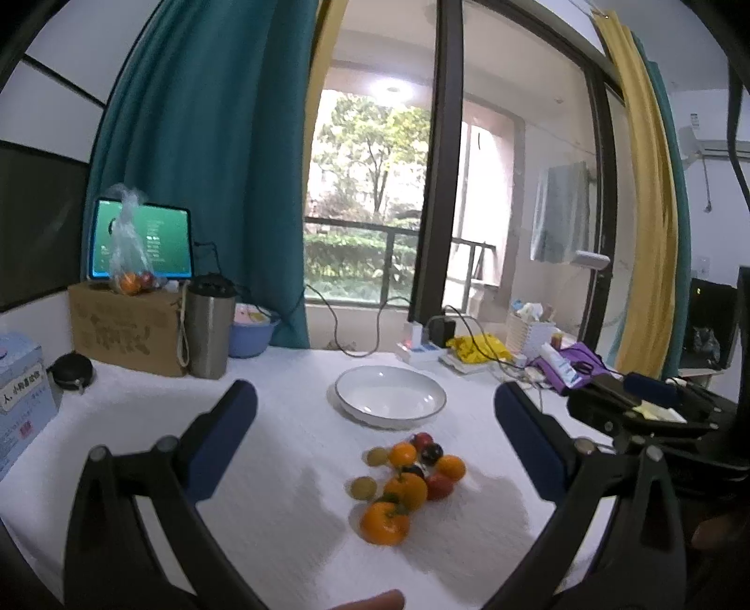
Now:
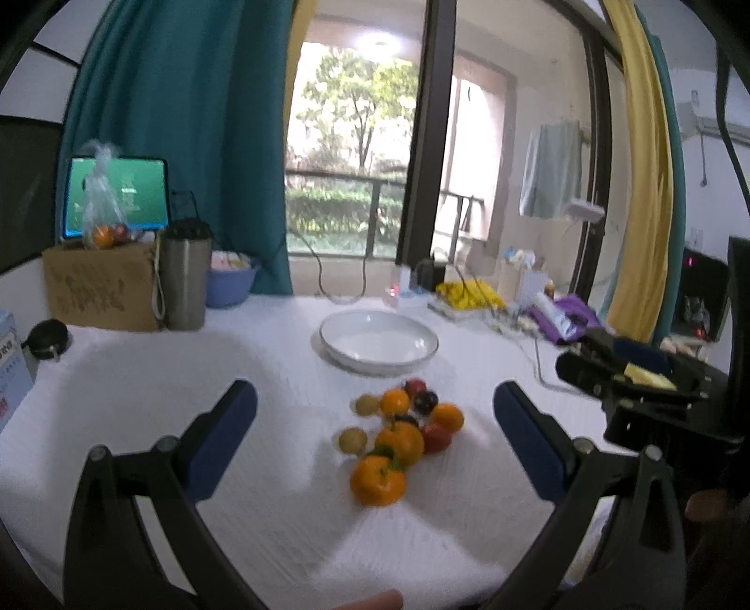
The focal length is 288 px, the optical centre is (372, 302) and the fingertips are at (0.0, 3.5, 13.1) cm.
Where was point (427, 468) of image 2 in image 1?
[429, 512]
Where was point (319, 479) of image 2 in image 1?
[332, 519]
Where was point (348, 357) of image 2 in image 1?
[361, 412]
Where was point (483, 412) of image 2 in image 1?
[485, 464]
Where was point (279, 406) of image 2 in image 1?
[296, 453]
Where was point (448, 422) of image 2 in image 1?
[451, 472]
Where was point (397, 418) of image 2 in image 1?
[404, 469]
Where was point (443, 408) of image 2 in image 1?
[447, 460]
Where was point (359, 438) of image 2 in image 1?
[369, 486]
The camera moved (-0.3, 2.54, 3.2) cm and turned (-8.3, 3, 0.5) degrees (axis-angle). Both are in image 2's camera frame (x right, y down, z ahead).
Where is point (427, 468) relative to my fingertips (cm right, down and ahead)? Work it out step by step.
In image 1: (429, 512)
Lens distortion: too large to triangulate
Depth by eye ≈ 23.0 cm
Right of the camera ≈ 5.0 cm
Down from the camera ≈ 15.2 cm
From the fingertips = (right, down, depth) - fingertips = (5.0, 15.2, 23.0) - (0.0, 3.5, 13.1) = (5.0, 11.7, 9.9) cm
Would the fingertips close on that exact spot? no
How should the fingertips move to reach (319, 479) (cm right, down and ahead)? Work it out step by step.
In image 1: (332, 519)
Lens distortion: too large to triangulate
Depth by eye ≈ 20.5 cm
Right of the camera ≈ -4.4 cm
Down from the camera ≈ 14.8 cm
From the fingertips = (right, down, depth) - fingertips = (-4.4, 14.8, 20.5) - (0.0, 3.5, 13.1) = (-4.4, 11.3, 7.4) cm
Would the fingertips close on that exact spot? no
